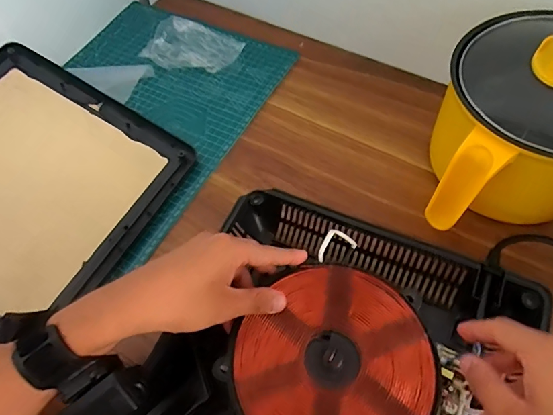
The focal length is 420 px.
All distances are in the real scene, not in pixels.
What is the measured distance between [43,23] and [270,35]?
341 millimetres

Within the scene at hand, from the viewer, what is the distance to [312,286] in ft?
1.190

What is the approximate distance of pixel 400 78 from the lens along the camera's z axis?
565 millimetres

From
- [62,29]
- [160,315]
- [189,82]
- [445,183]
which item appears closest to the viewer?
[160,315]

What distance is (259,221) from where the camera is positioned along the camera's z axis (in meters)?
0.418

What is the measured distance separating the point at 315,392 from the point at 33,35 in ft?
2.044

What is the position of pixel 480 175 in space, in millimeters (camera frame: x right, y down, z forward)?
(165, -26, 352)

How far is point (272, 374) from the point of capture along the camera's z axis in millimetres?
328

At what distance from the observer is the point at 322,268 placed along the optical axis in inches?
14.65

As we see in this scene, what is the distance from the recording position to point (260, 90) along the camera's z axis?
1.809 feet

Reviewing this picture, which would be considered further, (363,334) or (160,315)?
(363,334)

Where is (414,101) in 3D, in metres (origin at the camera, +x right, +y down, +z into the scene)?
(0.175, -0.135, 0.547)

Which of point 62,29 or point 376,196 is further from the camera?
point 62,29

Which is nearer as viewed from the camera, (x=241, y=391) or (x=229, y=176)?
(x=241, y=391)

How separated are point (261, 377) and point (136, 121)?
0.337 meters

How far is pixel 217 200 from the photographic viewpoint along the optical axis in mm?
474

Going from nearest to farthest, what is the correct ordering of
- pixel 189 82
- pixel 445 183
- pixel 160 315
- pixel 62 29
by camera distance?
pixel 160 315 → pixel 445 183 → pixel 189 82 → pixel 62 29

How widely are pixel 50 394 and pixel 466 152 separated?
1.217ft

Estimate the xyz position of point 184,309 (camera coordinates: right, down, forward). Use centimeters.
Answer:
(-6.4, 7.1, 29.5)

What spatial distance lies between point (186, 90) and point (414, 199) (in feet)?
1.050

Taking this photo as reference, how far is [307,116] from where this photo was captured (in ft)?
1.764

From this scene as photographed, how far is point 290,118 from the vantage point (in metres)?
0.533

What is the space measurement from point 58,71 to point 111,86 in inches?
2.69
